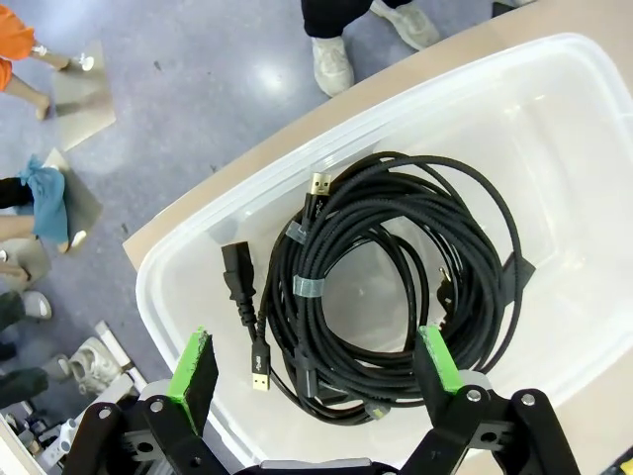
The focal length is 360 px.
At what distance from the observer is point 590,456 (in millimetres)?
321

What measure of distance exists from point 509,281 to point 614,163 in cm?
11.8

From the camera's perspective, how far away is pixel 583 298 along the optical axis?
0.770 feet

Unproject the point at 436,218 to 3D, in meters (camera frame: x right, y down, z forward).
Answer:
(0.073, -0.016, 0.209)

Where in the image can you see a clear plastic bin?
[554,119]

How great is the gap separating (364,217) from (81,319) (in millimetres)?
1526

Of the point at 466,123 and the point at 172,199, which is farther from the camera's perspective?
the point at 172,199

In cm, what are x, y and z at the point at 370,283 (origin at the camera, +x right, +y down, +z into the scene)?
(4.3, 3.1, 28.0)

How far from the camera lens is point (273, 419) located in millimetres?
247

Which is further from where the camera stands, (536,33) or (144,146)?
(144,146)

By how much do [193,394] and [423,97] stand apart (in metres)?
0.167

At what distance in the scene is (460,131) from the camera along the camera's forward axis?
10.11 inches

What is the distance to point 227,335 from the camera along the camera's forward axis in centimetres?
25.7

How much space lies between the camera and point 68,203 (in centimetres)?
121.3

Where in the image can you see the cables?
(386, 287)

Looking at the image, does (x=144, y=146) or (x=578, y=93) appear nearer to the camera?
(x=578, y=93)

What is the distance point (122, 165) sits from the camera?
117.7 centimetres

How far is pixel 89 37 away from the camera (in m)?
1.100

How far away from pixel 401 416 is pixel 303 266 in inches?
7.64
